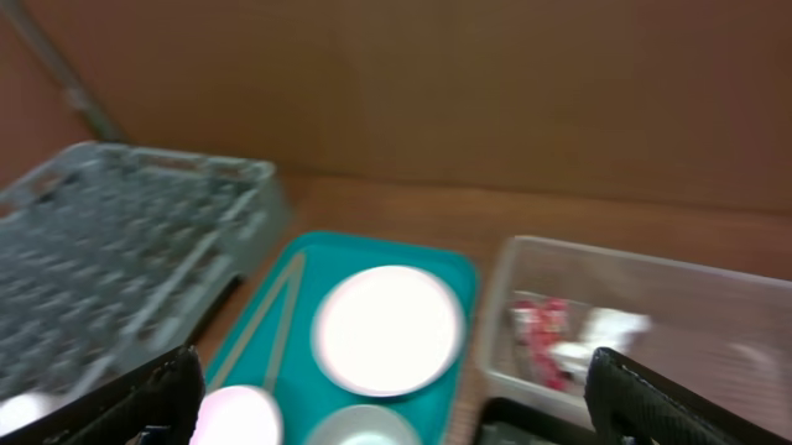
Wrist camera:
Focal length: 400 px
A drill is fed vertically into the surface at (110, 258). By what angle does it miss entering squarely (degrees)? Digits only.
18
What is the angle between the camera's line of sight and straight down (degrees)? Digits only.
45
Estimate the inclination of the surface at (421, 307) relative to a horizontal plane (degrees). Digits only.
12
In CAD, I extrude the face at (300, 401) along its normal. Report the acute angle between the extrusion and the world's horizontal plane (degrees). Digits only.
89
